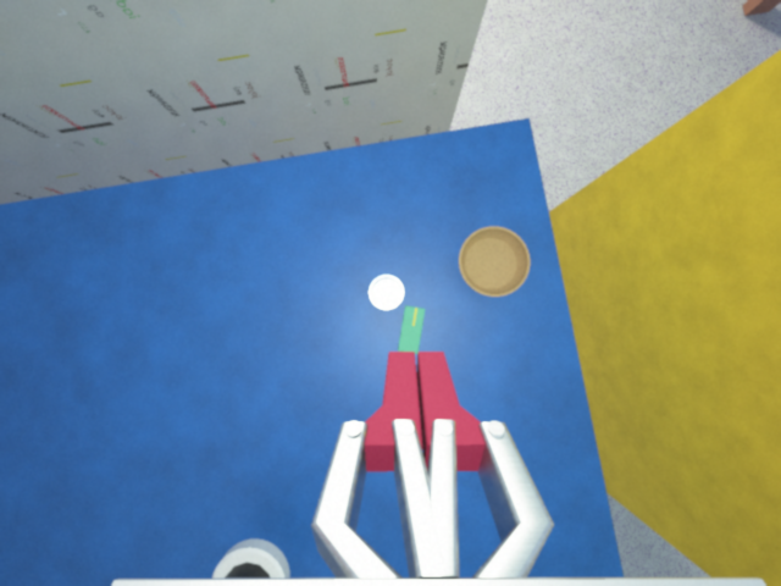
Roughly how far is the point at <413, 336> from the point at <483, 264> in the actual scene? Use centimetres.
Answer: 13cm
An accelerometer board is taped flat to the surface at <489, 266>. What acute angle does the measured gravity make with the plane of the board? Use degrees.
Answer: 90 degrees
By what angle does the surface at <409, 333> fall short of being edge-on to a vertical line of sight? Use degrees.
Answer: 90 degrees
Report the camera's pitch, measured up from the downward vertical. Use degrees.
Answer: 5 degrees
